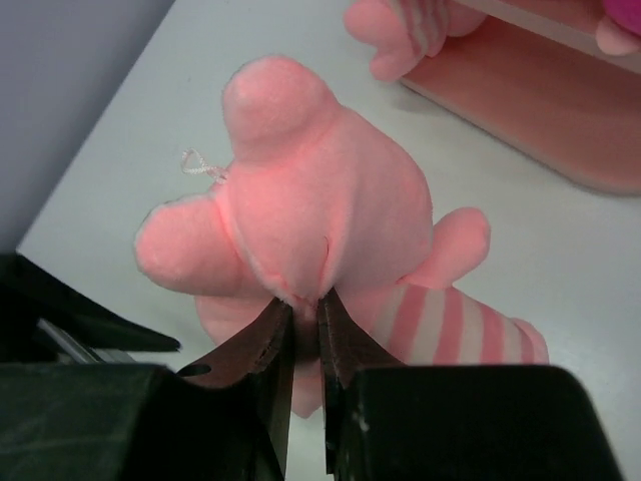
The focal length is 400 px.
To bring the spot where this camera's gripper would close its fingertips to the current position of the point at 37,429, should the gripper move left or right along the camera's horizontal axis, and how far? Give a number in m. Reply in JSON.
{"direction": "left", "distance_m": 0.017}

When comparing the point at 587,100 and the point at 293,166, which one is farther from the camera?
the point at 587,100

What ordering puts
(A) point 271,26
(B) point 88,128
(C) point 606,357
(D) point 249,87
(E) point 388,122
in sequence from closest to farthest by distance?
(D) point 249,87 < (C) point 606,357 < (E) point 388,122 < (A) point 271,26 < (B) point 88,128

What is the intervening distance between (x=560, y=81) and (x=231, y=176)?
424 mm

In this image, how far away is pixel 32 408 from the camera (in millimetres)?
32

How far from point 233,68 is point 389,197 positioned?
56.5 centimetres

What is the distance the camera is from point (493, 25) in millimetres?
461

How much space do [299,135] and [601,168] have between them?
37.5cm

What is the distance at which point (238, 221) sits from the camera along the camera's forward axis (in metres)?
0.132

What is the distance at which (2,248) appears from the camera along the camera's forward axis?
27.47 inches

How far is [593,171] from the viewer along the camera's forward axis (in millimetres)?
380

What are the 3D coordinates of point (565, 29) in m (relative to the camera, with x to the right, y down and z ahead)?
(0.165, -0.145, 0.266)

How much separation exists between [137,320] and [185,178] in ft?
0.699

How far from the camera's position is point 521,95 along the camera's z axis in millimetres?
425

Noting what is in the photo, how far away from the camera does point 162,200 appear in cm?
59.0

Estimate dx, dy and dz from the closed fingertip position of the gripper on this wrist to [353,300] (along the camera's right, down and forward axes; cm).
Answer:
(1.7, 0.3, 0.5)

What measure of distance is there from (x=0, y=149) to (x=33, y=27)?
7.91 inches

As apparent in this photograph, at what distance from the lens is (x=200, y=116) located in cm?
61.5

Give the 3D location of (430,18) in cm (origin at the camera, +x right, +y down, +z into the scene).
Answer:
(11.0, -23.0, 40.1)

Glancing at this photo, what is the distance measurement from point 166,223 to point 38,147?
0.729 meters

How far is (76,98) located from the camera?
702 millimetres

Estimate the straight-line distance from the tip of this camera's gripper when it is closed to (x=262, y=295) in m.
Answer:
0.017

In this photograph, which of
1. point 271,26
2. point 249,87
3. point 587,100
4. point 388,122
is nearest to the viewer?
point 249,87

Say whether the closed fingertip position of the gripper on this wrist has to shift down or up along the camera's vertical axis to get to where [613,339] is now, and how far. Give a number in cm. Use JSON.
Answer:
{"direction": "down", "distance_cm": 6.9}

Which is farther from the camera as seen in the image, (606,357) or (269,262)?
(606,357)

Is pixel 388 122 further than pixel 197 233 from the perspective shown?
Yes

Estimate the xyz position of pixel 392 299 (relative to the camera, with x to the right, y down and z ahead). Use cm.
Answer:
(2.9, 2.3, 16.3)
